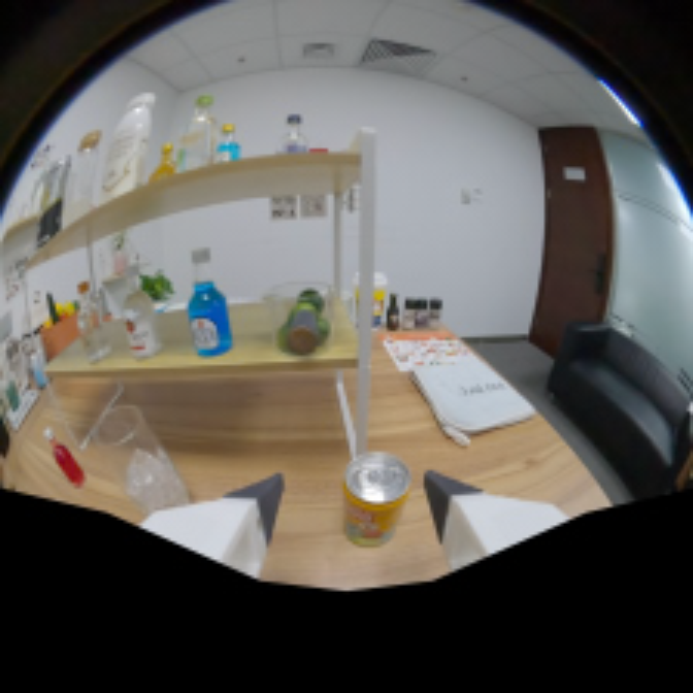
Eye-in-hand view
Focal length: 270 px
closer to viewer the counter at (512,456) vs the point at (279,484) = The point at (279,484)
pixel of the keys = Not in this picture
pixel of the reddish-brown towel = Not visible
distance from camera to the yellow can = 7 in
